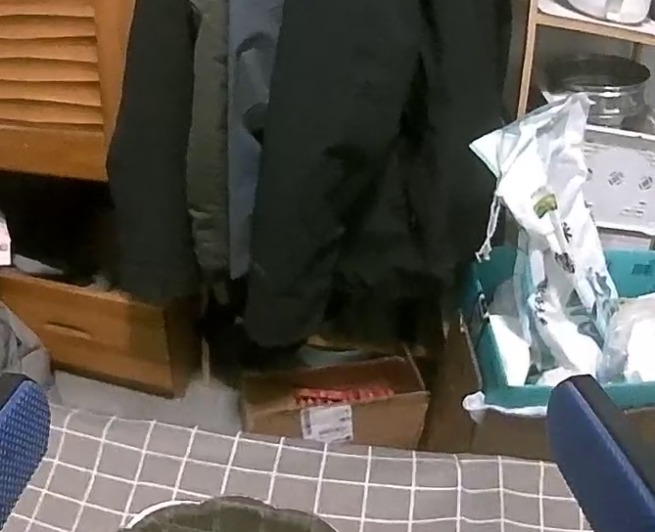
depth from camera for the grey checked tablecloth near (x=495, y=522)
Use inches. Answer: 18.3 inches
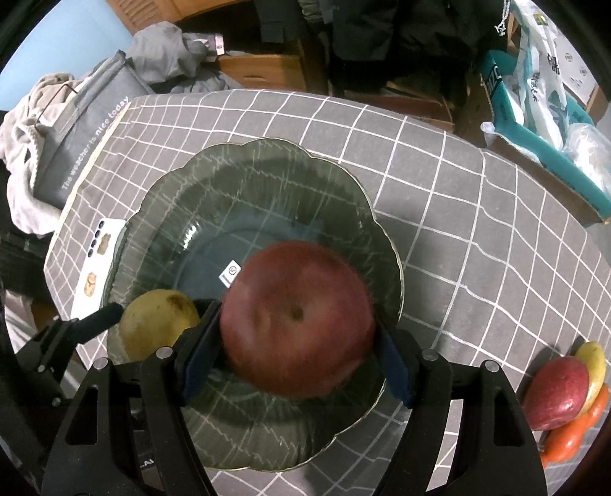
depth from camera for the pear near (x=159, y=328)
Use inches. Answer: 5.5 inches
